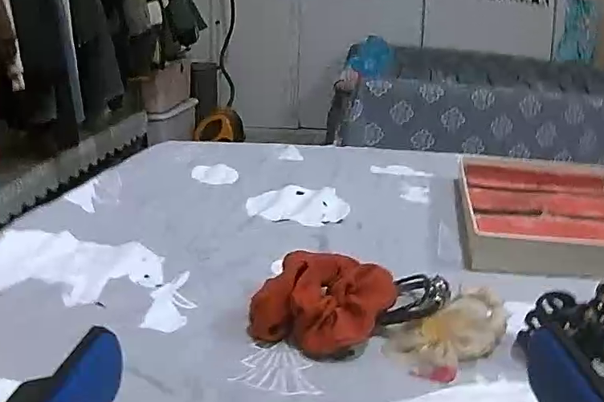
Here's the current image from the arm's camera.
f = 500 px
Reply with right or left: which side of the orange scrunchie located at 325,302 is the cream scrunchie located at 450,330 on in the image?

right

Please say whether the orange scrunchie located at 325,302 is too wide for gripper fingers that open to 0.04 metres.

yes

